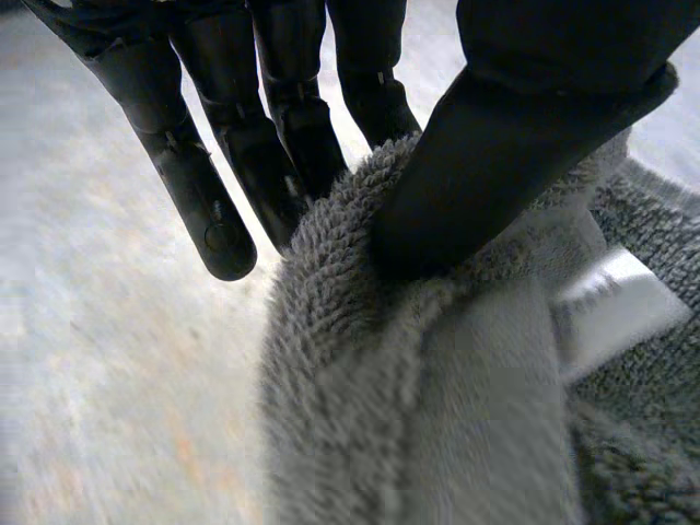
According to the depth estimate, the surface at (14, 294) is 671 millimeters from the camera.
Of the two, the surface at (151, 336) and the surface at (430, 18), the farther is the surface at (430, 18).
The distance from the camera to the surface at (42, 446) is 563 millimeters.
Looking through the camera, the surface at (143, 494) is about 539 millimeters away.
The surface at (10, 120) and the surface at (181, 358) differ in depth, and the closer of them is the surface at (181, 358).
